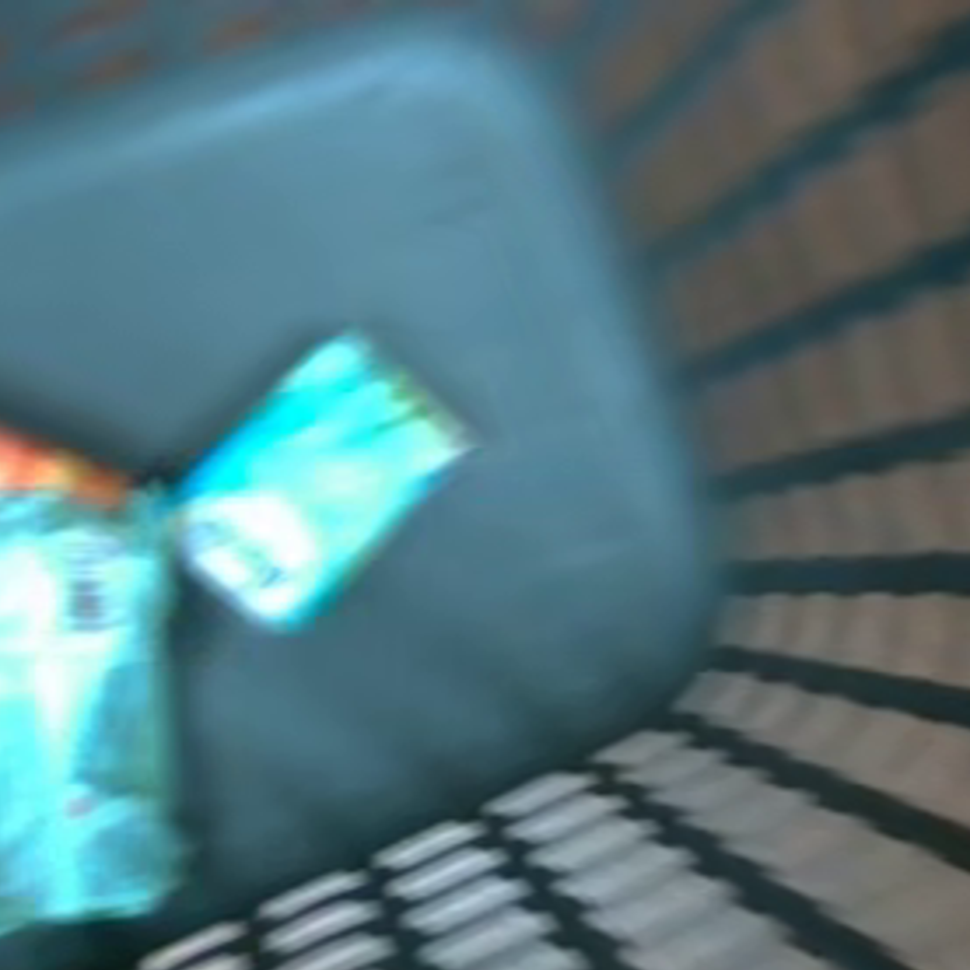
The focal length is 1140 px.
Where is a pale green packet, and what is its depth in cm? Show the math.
Position in the image: (12, 579)
Edge pixels: (3, 494), (67, 920)
Span in the image = √((67 − 3)² + (920 − 494)²) = 431 px
Actual span ≈ 11.7 cm
Depth = focal length × actual span / span in the image = 1140 × 11.7 / 431 = 30.9 cm
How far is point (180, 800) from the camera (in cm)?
34.5
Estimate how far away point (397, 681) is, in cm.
35.6
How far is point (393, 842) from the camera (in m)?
0.354
